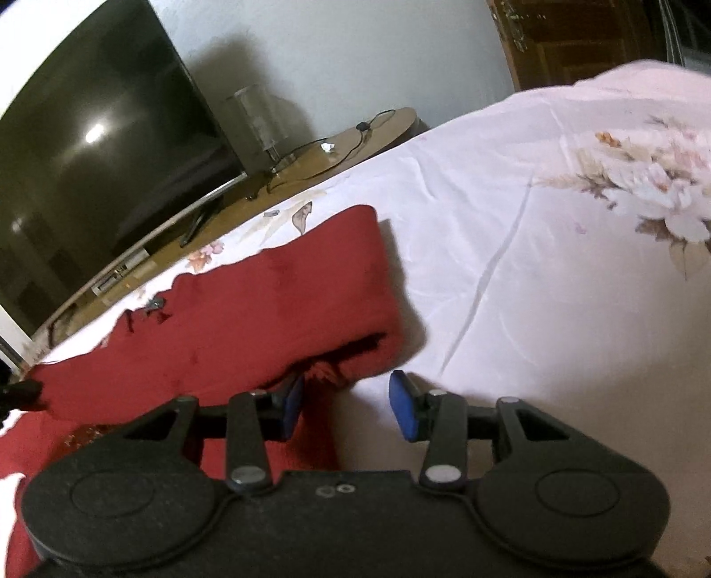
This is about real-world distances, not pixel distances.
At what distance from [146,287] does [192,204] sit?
45.3 cm

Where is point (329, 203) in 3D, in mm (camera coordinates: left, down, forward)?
(18, -110, 353)

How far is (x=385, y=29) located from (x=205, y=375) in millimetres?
1118

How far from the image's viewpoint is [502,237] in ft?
0.665

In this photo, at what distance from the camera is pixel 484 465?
4.18 inches

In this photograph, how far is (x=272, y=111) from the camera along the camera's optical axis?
0.835 metres

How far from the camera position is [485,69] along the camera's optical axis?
889mm

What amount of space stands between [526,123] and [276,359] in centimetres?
38.7

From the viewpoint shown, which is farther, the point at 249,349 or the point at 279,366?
the point at 249,349

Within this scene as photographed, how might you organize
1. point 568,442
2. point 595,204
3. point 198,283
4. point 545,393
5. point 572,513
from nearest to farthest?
point 572,513, point 568,442, point 545,393, point 595,204, point 198,283

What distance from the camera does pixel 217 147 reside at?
721 mm

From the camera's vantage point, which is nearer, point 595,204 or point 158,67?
point 595,204

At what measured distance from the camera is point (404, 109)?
90.1 centimetres

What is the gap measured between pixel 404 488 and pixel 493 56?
1.327 metres

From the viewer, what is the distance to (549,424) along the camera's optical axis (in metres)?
0.071

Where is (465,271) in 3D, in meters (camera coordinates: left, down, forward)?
(-0.074, -0.020, 0.195)

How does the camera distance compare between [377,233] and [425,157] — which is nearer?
[377,233]

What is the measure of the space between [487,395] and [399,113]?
980 millimetres

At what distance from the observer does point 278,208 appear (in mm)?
410

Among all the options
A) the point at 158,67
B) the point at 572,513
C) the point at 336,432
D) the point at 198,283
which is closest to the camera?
the point at 572,513

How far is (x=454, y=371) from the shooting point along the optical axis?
0.492ft

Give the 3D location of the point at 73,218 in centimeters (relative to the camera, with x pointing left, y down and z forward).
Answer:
(80.2, -25.3, 70.5)

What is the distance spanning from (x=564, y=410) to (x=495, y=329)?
5.7 centimetres
